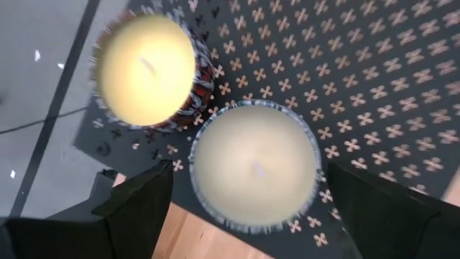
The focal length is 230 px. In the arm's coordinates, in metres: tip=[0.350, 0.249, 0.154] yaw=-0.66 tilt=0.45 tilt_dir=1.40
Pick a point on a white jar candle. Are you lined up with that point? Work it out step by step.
White jar candle: pixel (256, 169)
Going straight down, the gripper lands at: (253, 172)
Gap right in the picture ≈ 0.001 m
Gap up in the picture ≈ 0.002 m
Picture right, in the arm's axes = (cos(yaw), sin(yaw)) = (cos(-0.66), sin(-0.66)) = (0.790, -0.613)
Picture up, in the arm's axes = (-sin(yaw), cos(yaw)) = (0.613, 0.790)
Move = gap right × picture right + gap up × picture up = 0.001 × (0.790, -0.613) + 0.002 × (0.613, 0.790) = (0.002, 0.001) m
Target = tip + move = (0.350, 0.249) + (0.002, 0.001) = (0.352, 0.250) m
Length of the move = √(0.002² + 0.001²) = 0.002 m
Lined up (within 0.02 m)? 0.002 < 0.02, so yes
